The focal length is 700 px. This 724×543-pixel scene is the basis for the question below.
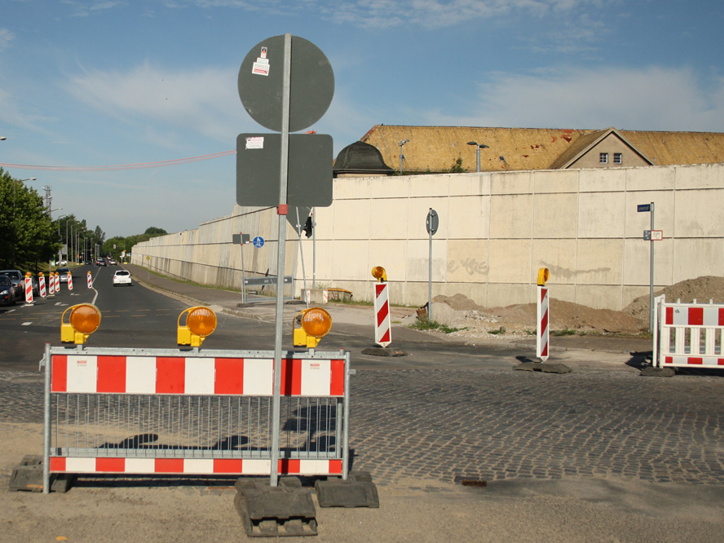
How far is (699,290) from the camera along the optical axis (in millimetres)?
20040

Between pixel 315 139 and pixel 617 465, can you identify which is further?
pixel 617 465

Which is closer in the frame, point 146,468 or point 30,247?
point 146,468

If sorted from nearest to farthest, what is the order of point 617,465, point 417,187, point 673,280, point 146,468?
1. point 146,468
2. point 617,465
3. point 673,280
4. point 417,187

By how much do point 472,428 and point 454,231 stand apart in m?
18.4

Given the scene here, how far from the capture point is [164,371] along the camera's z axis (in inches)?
188

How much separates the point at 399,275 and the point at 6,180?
47779mm

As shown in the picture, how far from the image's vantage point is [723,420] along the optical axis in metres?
8.02

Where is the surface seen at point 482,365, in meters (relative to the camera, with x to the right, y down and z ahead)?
(2.16, 1.69, 12.53)

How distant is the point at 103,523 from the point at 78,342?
1.24 meters

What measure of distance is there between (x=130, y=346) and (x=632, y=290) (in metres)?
15.8

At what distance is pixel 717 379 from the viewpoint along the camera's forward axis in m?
11.3

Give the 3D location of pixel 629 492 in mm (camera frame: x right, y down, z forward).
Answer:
(2036, 1683, 5283)

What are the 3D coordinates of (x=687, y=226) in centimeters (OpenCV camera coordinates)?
(1026, -143, 2186)

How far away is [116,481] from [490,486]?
279cm

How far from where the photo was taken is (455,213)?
25.4m

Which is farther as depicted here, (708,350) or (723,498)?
(708,350)

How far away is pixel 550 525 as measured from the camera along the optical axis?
4.56 m

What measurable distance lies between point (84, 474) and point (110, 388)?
815mm

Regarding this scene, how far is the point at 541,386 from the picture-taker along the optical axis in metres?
10.3

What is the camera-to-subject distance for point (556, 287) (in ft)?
77.4

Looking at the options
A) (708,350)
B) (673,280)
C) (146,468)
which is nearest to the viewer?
(146,468)

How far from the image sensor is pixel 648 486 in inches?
215
